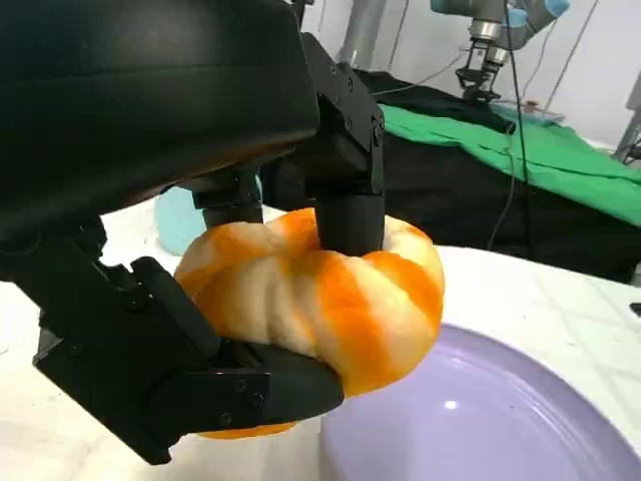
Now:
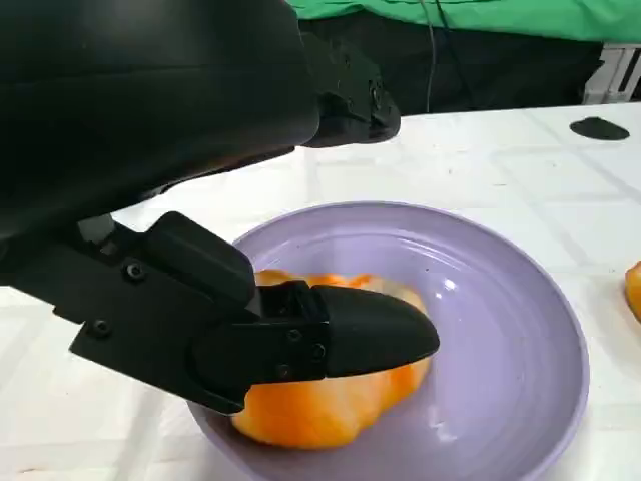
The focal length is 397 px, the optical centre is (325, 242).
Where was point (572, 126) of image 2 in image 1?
[632, 306]
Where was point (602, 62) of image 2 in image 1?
out of view
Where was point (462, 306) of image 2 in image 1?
[544, 454]
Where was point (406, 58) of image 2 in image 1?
[483, 197]
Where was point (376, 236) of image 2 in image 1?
[467, 362]
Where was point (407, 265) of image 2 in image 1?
[493, 397]
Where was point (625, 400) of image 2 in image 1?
out of view
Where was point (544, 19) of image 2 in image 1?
[612, 201]
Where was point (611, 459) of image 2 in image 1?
out of view
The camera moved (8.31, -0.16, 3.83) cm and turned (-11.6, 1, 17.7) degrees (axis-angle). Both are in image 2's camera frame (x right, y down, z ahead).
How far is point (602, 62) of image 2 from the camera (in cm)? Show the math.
Match in image 1: out of view, so can't triangulate
Estimated depth ≈ 65.7 cm
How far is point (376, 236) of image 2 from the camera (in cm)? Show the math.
Match in image 1: (467, 362)
Lens distortion: small
Corrected for the turn = (467, 362) rotated by (11.6, -1, -17.7) degrees = (472, 234)
Disparity in x = 472 - 376 = 96 px
Pixels from centre = 472 - 325 = 147 px
Depth = (focal length · move right - pixels from centre · move ahead) / disparity = (397 · 8.31 - 147 · 3.83) / 96 = (3299.07 - 563.01) / 96 = 2736.06 / 96 = 28.5 cm
